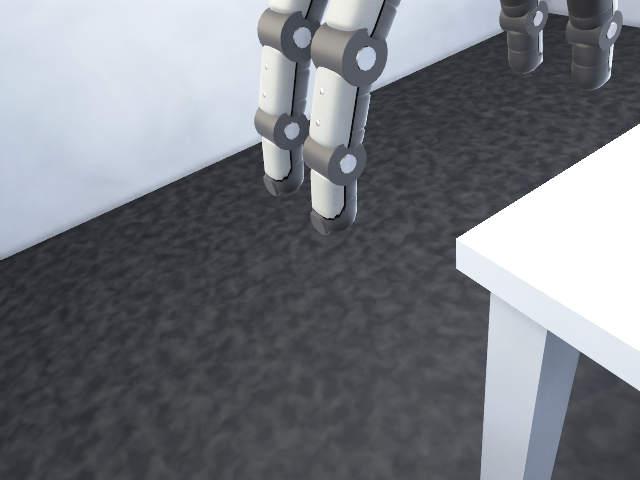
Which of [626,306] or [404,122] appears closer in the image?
[626,306]

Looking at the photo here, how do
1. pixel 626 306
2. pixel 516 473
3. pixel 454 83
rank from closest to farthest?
pixel 626 306 < pixel 516 473 < pixel 454 83

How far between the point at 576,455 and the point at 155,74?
1.83 metres

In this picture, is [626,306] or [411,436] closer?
[626,306]

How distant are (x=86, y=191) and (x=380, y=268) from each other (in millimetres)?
1231

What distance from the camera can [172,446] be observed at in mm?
1225

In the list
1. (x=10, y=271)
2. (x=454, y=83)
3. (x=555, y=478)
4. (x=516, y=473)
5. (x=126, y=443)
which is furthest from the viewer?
(x=454, y=83)

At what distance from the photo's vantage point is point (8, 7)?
5.358 ft

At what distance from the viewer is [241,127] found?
7.491 ft

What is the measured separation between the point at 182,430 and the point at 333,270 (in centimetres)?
63.7

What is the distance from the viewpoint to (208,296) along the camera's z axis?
5.295ft

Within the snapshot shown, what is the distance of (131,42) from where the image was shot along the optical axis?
187.8cm

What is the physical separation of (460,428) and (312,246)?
77.9cm

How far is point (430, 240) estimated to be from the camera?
1.64m

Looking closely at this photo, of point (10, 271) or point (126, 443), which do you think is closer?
point (126, 443)

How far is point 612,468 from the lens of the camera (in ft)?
3.35

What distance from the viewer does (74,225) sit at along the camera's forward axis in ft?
6.79

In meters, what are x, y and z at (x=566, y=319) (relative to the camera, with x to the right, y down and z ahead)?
(0.206, 0.066, 0.430)

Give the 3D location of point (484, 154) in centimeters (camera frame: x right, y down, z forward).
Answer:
(63.2, -32.9, 197.6)

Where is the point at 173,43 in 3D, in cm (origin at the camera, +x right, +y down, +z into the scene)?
(-55.9, -74.9, 196.1)

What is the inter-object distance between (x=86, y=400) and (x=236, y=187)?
100.7 cm

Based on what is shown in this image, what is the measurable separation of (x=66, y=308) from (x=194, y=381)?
0.61 meters

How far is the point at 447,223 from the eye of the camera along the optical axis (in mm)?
1693
